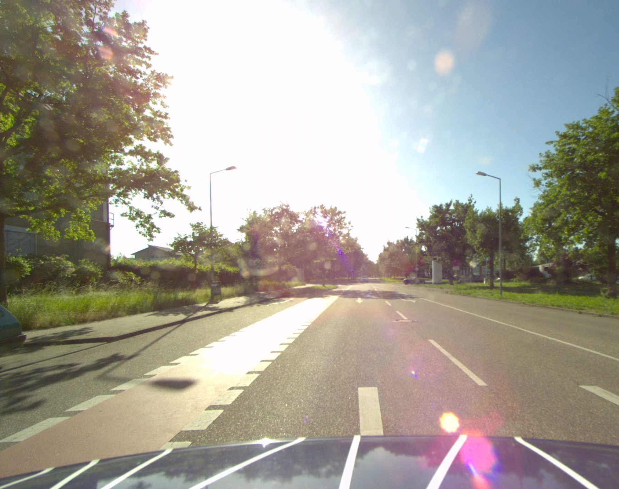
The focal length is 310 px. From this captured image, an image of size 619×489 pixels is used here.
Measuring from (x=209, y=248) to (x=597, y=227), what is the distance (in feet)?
74.7

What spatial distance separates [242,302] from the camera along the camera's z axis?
68.1 feet

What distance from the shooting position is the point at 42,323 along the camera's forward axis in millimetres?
10996

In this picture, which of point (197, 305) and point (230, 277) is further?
point (230, 277)

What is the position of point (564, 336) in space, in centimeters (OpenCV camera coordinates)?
(704, 249, 745)

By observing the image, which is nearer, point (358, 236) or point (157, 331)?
point (157, 331)

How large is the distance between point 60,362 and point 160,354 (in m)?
2.00

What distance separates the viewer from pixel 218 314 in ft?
50.1

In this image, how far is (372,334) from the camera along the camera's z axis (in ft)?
27.5

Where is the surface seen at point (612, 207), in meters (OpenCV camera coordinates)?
(14.71, -1.90, 13.32)

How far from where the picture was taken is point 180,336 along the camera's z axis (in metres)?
10.1

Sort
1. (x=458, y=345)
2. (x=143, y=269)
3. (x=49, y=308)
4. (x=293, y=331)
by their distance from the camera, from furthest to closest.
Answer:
(x=143, y=269), (x=49, y=308), (x=293, y=331), (x=458, y=345)

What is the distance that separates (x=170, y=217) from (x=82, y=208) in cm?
310

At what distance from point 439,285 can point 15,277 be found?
119 ft

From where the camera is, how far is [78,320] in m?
12.2

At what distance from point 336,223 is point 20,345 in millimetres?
34455

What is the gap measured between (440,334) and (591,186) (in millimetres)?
10136

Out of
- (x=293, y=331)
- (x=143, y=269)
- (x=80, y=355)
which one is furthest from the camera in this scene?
(x=143, y=269)

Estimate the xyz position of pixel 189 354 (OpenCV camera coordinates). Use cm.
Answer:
(-268, 255, 750)

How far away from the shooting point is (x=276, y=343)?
7970 millimetres

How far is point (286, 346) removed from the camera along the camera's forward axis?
760 cm

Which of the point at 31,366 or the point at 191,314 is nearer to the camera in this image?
the point at 31,366

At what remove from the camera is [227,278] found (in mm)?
35087
